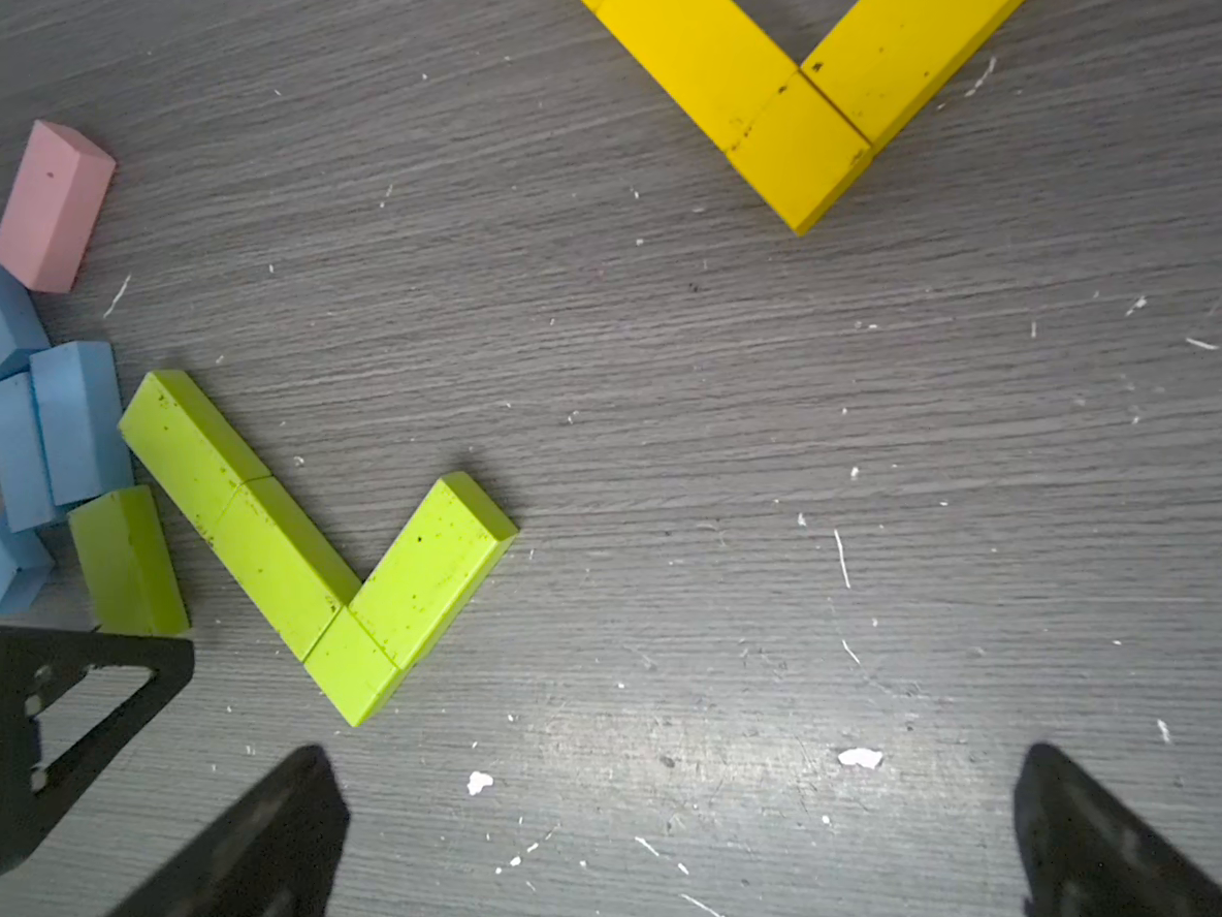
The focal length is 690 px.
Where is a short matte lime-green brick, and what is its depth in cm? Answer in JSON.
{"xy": [196, 455], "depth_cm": 26.9}
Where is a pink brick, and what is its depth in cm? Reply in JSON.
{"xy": [65, 166], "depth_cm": 28.6}
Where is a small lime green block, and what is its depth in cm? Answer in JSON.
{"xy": [114, 524], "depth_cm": 28.2}
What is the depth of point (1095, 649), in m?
0.191
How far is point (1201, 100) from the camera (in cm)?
18.0
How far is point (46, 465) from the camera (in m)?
0.292
